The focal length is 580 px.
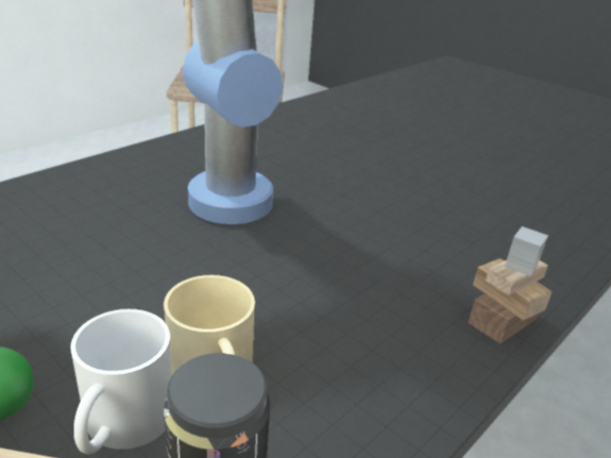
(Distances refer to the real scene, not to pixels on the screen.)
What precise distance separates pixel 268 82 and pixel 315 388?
1.330 feet

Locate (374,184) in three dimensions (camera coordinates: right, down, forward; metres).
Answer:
(0.118, -0.077, 1.001)

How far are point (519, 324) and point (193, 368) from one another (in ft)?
1.378

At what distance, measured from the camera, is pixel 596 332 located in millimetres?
1879

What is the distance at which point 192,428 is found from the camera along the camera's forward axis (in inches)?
15.18

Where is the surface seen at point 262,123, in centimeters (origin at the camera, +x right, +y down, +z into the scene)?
(-8.8, -21.8, 120.4)

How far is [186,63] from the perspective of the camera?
2.628ft

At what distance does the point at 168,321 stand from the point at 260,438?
0.182 m

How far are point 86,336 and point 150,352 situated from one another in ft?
0.213

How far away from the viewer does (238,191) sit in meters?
0.851

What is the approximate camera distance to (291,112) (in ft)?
4.184

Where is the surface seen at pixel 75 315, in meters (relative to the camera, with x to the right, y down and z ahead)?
(-0.263, 0.098, 0.657)

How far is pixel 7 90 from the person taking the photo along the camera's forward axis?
2572 millimetres

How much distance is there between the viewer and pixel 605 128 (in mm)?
1331

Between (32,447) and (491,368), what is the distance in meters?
0.465

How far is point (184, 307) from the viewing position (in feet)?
1.996

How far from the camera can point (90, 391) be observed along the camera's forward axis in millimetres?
459
